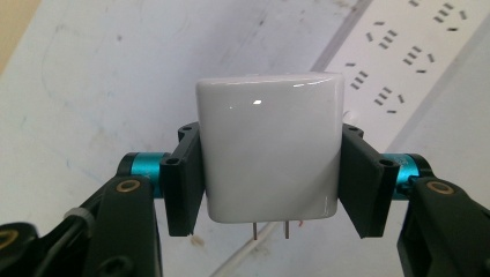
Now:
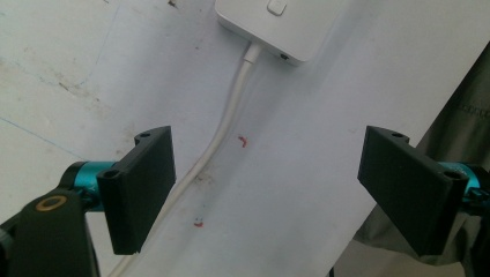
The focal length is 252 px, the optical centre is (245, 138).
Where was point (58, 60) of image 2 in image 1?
[149, 135]
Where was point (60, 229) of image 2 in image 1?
on the gripper
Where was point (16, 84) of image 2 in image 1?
[111, 151]
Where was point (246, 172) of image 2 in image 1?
[299, 249]
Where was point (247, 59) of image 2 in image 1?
hidden
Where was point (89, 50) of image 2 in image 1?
[177, 129]
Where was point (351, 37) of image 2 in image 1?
[405, 142]
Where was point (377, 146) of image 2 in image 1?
on the gripper
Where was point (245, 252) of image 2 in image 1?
out of view
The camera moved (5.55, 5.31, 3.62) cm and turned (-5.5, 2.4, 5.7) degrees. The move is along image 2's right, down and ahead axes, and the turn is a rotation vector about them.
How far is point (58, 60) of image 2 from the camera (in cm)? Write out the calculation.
In image 1: (149, 135)
Lens distortion: small
Corrected for the turn = (149, 135) rotated by (5.5, -2.4, -5.7) degrees = (135, 121)
Parallax in x = 135 - 58 = 77 px
Pixels from centre = 135 - 245 = -110 px
Depth = (focal length × move right - pixels from centre × move ahead) / parallax = (252 × 5.55 - (-110) × 3.62) / 77 = (1398.6 - (-398.2)) / 77 = 1796.8 / 77 = 23.3 cm
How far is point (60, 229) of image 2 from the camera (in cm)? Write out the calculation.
In image 1: it moves with the camera, so can't triangulate
Depth by eye ≈ 5.5 cm
